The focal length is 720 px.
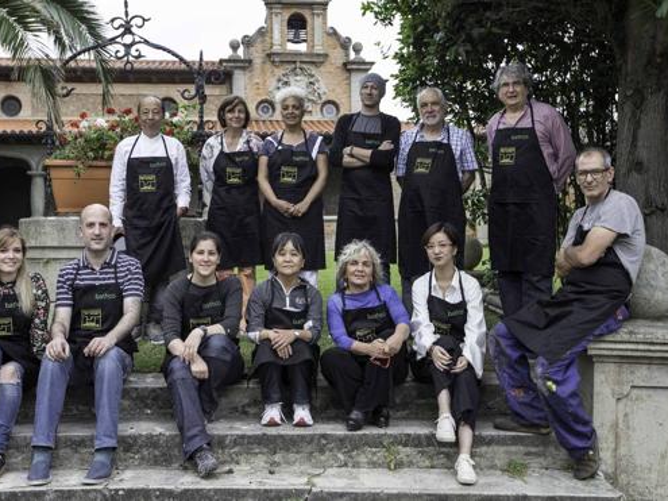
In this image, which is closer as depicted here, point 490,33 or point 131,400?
point 131,400

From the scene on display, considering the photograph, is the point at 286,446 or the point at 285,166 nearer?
the point at 286,446

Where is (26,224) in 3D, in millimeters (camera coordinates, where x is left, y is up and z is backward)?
(2275, 189, -5261)

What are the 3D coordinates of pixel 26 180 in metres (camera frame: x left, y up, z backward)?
(10.42, 2.38, -24.09)

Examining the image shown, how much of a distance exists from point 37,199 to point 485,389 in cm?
1894

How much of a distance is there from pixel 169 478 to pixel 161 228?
188 centimetres

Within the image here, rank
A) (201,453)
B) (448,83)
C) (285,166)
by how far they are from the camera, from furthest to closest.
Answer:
(448,83)
(285,166)
(201,453)

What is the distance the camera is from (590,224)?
12.3ft

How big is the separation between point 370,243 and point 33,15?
5283mm

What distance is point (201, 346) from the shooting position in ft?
13.2

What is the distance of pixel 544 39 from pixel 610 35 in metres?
1.15

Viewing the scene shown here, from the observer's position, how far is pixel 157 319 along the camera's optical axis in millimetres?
5170

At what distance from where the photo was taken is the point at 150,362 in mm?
4686

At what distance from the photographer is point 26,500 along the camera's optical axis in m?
3.45

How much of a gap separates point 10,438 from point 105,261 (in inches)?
42.1

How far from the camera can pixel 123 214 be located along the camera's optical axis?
4948 millimetres

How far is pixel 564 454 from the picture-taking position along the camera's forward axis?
153 inches

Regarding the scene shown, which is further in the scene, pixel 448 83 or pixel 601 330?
pixel 448 83

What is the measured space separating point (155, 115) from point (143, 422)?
2.11 meters

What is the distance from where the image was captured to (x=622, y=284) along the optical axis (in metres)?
3.67

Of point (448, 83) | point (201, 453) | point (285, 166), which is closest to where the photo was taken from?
point (201, 453)

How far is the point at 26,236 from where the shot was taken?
17.2 ft

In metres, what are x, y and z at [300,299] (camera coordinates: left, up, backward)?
(0.20, -0.29, -4.23)
